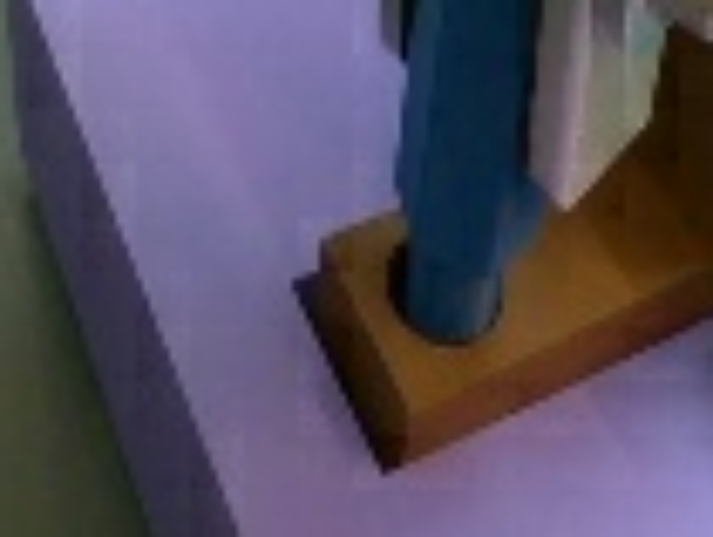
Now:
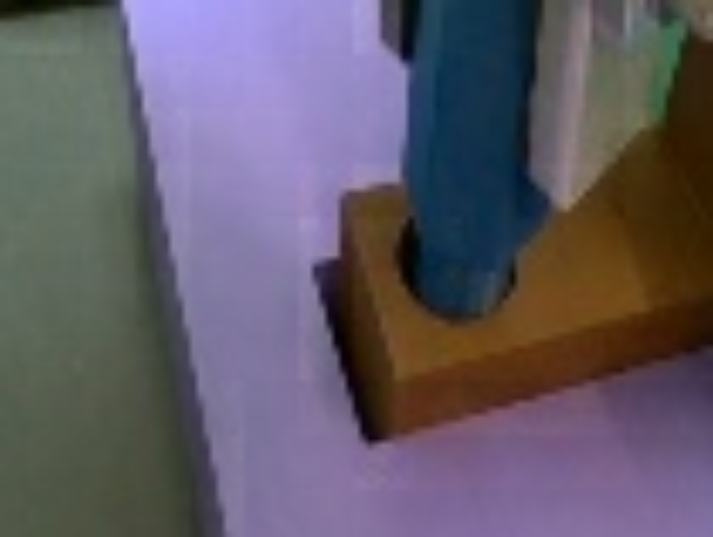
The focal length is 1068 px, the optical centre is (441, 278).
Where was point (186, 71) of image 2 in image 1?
[111, 68]
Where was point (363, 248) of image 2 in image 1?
[359, 269]
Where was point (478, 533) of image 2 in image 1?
out of view
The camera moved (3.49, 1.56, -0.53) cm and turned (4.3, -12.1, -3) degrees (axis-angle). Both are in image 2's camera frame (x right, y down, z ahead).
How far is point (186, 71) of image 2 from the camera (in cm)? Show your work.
Match in image 1: (111, 68)
Lens distortion: small, but non-square pixels can throw off triangulation
Depth ≈ 22.1 cm
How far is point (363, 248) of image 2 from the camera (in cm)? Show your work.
Match in image 1: (359, 269)
Lens distortion: small
Without the rotation = (359, 269) rotated by (-4.3, 12.1, 3) degrees = (584, 351)
Parallax in x = 584 - 363 = 221 px
Pixels from centre = 584 - 441 = 143 px
Depth = (focal length * move right - pixels from centre * move ahead) / parallax = (1068 * 3.49 - 143 * (-0.53)) / 221 = (3727.32 - (-75.79)) / 221 = 3803.11 / 221 = 17.2 cm
